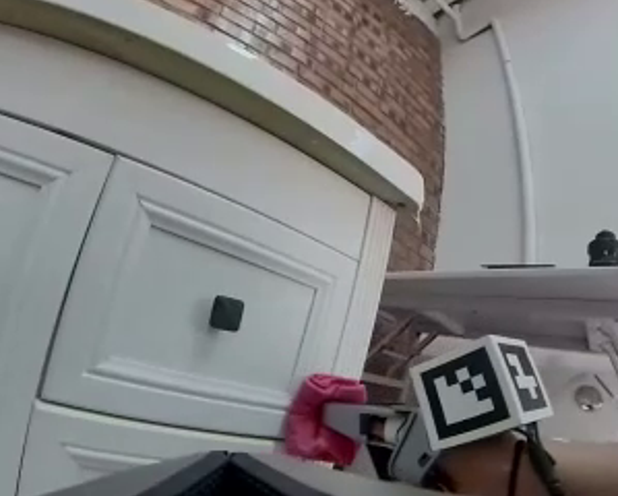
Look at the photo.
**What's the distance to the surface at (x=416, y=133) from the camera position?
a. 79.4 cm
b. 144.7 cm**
b

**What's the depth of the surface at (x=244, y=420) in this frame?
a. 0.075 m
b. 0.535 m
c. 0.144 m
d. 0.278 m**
d

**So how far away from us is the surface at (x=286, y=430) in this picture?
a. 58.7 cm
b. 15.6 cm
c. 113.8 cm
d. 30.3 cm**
d

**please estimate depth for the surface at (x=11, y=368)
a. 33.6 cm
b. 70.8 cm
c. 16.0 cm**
c

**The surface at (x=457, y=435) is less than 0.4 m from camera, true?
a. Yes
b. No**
a

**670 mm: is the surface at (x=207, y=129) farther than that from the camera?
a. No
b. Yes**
a

